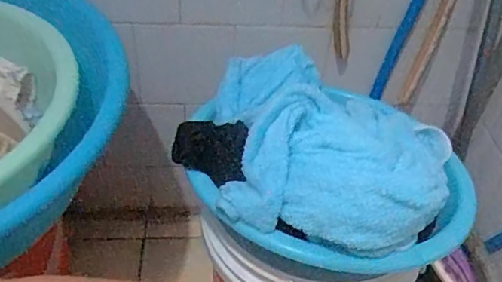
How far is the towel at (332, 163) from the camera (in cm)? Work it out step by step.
Endpoints: (218, 190), (449, 190)
Real size ≈ 22.2 cm
Apparent size = 449 - 218 = 231 px
Focal length ≈ 490 px
Distance from the camera = focal length · real size / apparent size = 490 · 22.2 / 231 = 47.1 cm
